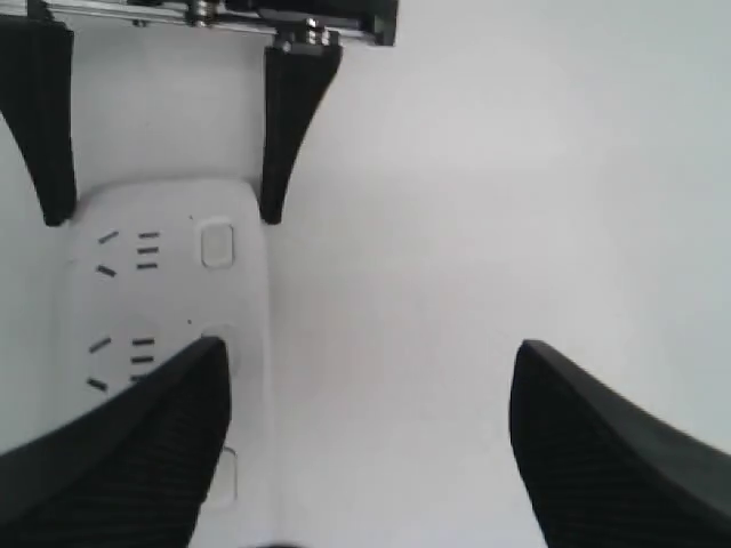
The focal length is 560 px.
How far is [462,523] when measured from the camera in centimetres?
20.4

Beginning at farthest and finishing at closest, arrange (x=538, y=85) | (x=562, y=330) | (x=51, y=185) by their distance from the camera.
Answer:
(x=538, y=85)
(x=562, y=330)
(x=51, y=185)

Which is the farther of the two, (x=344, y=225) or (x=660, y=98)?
(x=660, y=98)

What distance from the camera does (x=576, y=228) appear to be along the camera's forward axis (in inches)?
9.85

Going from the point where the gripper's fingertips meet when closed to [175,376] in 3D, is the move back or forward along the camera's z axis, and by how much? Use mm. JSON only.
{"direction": "back", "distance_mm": 25}

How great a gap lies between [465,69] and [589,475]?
0.24 meters

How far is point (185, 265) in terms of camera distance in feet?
0.68

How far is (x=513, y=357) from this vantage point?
0.350 feet

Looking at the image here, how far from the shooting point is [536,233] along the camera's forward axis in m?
0.25

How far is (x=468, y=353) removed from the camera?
0.744 feet

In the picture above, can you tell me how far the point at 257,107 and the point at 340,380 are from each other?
0.13m

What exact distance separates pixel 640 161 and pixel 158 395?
0.814ft

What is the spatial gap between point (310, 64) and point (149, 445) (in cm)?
16.1

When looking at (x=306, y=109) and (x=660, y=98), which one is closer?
(x=306, y=109)

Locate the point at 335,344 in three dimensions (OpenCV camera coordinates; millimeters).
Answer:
(-12, 39, 226)

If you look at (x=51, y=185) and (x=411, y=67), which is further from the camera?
(x=411, y=67)

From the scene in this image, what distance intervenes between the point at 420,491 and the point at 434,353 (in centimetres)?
5.1

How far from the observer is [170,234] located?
0.690ft

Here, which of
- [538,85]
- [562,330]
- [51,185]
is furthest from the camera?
[538,85]

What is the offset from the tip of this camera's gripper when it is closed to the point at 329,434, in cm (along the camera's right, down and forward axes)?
(-1.5, 3.7, 9.3)

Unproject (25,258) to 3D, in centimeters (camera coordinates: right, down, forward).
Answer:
(-13.8, 0.4, 23.1)

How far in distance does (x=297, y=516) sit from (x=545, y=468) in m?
0.14

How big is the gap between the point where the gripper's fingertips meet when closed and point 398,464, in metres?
0.10

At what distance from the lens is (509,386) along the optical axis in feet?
0.35

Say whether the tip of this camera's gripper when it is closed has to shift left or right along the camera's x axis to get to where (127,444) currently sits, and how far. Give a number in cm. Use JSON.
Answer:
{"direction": "left", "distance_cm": 3.2}

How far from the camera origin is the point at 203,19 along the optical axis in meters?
0.20

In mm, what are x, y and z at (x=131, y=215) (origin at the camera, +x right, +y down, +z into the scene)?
(-87, -12, 213)
